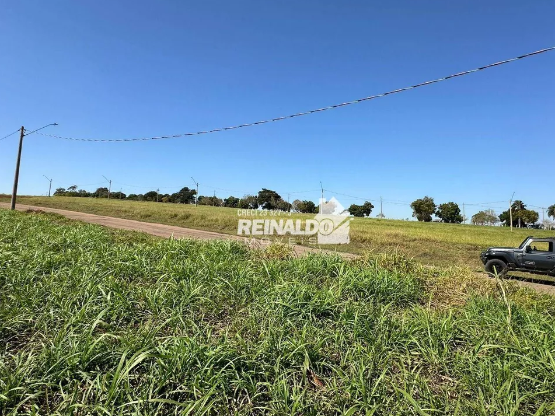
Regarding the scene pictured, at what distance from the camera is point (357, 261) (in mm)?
6697

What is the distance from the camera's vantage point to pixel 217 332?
325 cm

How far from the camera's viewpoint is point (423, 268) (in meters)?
6.44

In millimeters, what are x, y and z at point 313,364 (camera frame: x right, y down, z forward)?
(348, 1507, 2711)

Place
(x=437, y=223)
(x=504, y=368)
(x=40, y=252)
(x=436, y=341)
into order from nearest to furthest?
(x=504, y=368) < (x=436, y=341) < (x=40, y=252) < (x=437, y=223)

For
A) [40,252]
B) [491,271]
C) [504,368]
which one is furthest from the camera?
[491,271]

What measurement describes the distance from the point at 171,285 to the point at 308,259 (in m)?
2.94

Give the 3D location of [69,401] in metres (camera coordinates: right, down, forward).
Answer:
(-1.51, 1.40, 2.06)

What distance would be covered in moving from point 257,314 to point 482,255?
1004 centimetres

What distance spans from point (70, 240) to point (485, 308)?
838 cm

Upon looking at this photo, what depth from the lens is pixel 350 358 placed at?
2.77 metres

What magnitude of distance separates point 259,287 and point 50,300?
2659mm

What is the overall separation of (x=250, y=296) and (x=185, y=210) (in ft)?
93.8

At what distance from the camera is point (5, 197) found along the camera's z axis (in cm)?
4967

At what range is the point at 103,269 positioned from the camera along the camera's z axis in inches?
183

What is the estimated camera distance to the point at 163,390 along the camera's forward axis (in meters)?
2.27

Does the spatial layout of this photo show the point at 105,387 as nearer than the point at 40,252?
Yes

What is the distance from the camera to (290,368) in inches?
103

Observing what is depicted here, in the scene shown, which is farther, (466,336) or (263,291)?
(263,291)

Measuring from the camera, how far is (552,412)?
87.5 inches

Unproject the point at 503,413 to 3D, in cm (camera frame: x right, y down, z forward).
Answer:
(168, 153, 209)

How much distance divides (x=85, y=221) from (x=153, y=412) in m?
20.1

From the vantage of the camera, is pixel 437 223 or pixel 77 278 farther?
pixel 437 223
